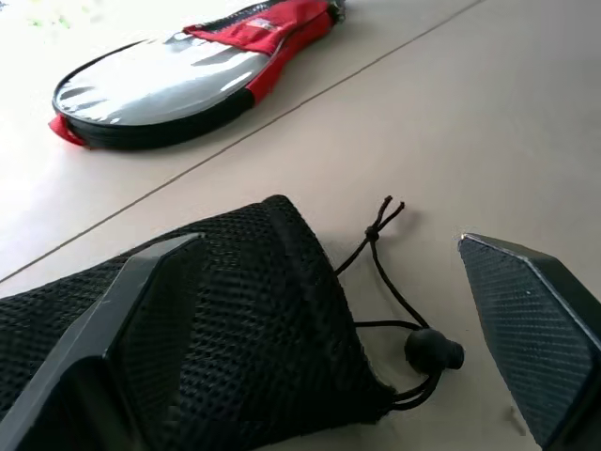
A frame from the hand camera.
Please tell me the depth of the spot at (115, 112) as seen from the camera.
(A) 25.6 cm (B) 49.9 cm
(A)
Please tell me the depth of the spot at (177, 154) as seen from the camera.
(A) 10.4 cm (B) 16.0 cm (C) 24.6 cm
(C)
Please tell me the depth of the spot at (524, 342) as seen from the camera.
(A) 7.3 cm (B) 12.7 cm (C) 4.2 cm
(A)
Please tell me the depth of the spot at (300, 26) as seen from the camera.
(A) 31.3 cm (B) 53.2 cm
(A)
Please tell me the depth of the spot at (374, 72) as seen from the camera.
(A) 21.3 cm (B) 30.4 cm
(B)
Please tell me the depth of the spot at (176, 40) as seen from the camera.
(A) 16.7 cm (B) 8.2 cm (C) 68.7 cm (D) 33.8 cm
(D)
